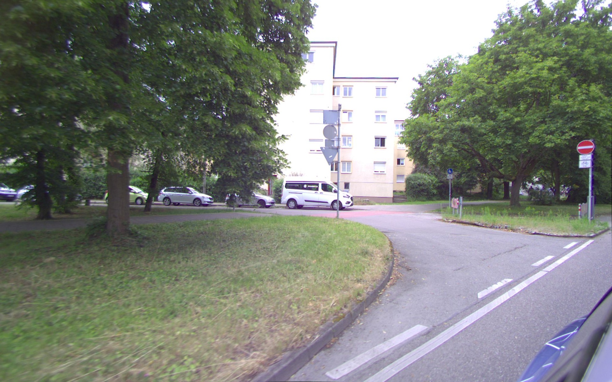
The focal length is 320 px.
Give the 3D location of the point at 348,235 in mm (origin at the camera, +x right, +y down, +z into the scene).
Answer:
(1271, 1250, 8608)

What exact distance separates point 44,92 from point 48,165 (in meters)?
11.0

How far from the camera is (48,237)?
792cm

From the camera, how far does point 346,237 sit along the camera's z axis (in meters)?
8.31

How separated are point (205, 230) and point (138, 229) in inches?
77.7

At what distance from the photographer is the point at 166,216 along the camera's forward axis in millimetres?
12667

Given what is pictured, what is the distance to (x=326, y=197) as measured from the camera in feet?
72.8

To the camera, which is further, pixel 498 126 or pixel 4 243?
pixel 498 126

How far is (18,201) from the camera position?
12.6 metres

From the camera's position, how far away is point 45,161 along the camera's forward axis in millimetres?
13221

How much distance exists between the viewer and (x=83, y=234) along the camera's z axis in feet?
25.2

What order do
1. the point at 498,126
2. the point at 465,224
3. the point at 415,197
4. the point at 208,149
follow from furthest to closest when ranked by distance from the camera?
the point at 415,197
the point at 498,126
the point at 465,224
the point at 208,149

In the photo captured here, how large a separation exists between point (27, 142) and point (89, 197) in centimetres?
2910

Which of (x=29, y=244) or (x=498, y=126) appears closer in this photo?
(x=29, y=244)

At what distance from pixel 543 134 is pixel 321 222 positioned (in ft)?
46.4

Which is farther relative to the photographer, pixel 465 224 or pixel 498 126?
pixel 498 126

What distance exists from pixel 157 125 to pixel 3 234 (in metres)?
5.89

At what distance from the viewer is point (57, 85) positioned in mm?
4298

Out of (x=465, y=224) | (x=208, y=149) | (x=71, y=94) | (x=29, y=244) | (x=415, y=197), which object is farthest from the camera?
(x=415, y=197)

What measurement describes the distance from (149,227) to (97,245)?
278cm

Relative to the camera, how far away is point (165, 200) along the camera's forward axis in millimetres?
24468

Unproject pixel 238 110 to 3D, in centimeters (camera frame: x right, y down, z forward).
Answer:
(-116, -136, 583)

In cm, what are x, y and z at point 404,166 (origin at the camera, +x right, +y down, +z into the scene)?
(1849, -365, 5689)
